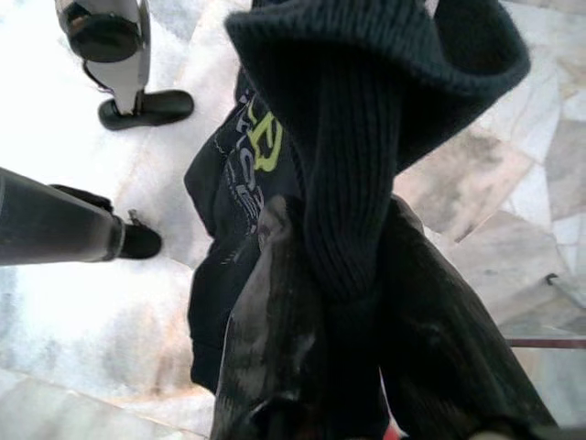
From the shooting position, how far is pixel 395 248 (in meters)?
0.07

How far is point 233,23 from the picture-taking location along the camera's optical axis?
0.06 meters

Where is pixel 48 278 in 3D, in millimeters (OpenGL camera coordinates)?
(-456, -116, -680)

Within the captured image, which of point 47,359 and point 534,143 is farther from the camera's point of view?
point 534,143

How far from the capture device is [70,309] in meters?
0.69

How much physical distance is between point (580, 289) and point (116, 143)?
1.15m

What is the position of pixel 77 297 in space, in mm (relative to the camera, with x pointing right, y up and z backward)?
(-408, -154, -690)

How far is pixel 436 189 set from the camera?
865 mm

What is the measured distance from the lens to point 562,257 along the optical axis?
0.92 meters

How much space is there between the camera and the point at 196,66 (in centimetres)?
74.9

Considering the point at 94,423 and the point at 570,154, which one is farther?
the point at 570,154

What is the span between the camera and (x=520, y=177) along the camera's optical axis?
90.6 centimetres

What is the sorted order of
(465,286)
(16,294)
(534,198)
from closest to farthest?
1. (465,286)
2. (16,294)
3. (534,198)

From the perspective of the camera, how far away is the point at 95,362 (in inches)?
27.31

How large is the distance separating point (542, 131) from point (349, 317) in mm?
1082

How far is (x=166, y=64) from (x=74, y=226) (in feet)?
1.69

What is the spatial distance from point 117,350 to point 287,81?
77.7 centimetres

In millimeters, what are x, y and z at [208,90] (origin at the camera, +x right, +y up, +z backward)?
(-174, 258, -752)

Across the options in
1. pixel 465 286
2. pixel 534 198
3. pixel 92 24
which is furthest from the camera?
pixel 534 198

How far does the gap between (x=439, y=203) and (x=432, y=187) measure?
0.04 meters

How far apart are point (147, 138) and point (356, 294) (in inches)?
29.34

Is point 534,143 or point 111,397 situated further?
point 534,143

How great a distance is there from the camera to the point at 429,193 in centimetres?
86.2
